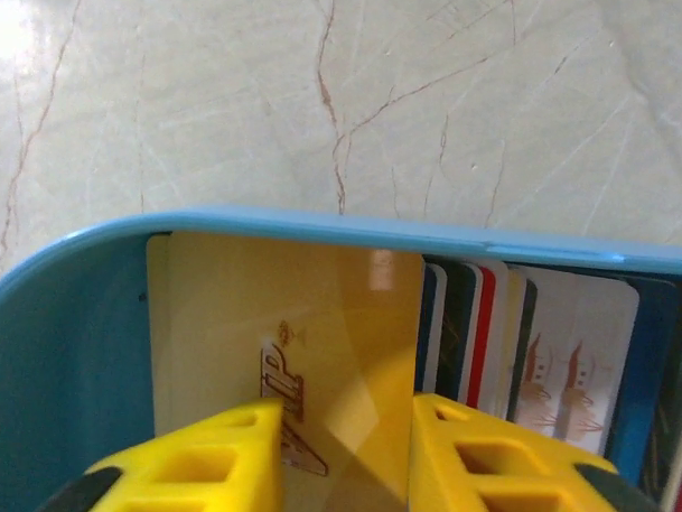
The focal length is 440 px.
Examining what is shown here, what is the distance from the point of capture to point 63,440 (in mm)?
95

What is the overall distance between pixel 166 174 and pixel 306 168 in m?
0.034

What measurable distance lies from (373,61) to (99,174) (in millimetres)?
71

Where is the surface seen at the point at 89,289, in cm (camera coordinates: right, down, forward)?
(-5.4, 0.7, 9.4)

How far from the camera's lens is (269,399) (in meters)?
0.089

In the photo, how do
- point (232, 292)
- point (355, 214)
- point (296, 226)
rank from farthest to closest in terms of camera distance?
point (355, 214)
point (232, 292)
point (296, 226)

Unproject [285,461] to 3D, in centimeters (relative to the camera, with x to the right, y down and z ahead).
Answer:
(-1.2, 4.4, 9.5)

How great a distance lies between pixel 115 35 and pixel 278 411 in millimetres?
90

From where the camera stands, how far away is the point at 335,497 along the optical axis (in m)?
0.095

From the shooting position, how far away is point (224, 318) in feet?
0.304

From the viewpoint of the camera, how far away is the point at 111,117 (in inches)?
3.99

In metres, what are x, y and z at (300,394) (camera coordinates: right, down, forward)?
(-0.009, 0.029, 0.093)

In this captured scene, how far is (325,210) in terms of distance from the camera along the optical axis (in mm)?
111

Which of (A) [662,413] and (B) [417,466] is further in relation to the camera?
(A) [662,413]

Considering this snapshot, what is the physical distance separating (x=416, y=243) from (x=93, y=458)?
0.302 feet

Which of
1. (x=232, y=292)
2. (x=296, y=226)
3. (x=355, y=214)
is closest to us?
(x=296, y=226)

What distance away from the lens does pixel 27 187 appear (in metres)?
0.102

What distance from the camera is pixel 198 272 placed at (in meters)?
0.092

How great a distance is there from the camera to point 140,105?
4.00 inches

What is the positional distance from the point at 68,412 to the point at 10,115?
0.068 meters

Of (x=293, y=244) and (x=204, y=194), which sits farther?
(x=204, y=194)

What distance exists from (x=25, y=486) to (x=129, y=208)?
6.1 centimetres

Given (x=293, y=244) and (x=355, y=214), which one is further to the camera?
(x=355, y=214)
